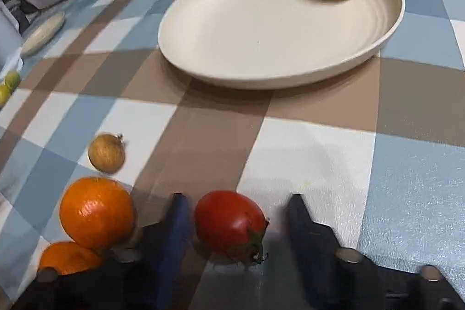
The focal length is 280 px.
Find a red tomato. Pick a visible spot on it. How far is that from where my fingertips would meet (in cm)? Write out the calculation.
Where the fingertips would meet: pixel (239, 211), depth ≈ 12.9 cm
Red tomato: pixel (231, 223), depth ≈ 11.1 cm
Forward = object depth − fingertip depth = 11.1 − 12.9 = -1.8 cm
Right of the fingertips ≈ -0.3 cm
Down from the fingertips ≈ 0.0 cm
Total distance = √(forward² + right² + down²) = √((-1.8)² + (-0.3)² + 0.0²) = 1.8 cm
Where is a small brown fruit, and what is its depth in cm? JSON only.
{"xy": [106, 153], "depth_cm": 16.3}
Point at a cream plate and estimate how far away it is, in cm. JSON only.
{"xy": [270, 55], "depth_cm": 19.7}
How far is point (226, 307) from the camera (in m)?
0.11
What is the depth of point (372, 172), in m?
0.13
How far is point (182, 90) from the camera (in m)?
0.20
